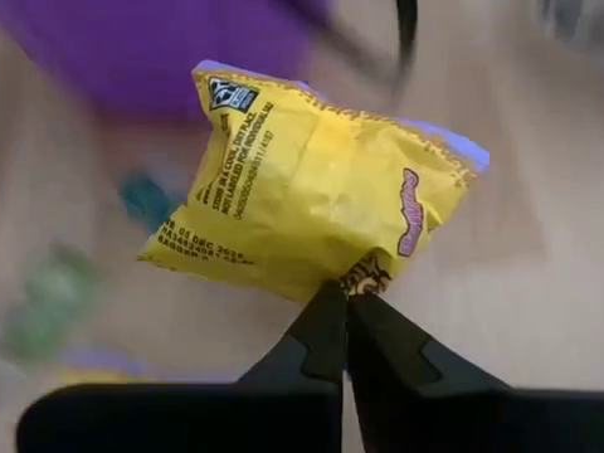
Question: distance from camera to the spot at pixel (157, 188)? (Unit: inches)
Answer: 7.1 inches

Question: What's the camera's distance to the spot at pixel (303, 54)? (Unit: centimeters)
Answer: 18.4 centimeters

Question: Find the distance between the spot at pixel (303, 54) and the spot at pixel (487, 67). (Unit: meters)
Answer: 0.101 meters

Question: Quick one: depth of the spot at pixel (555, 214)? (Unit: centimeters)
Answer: 17.7 centimeters

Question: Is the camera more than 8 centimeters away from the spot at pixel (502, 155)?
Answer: yep

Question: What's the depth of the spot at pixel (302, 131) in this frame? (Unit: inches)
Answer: 3.9 inches

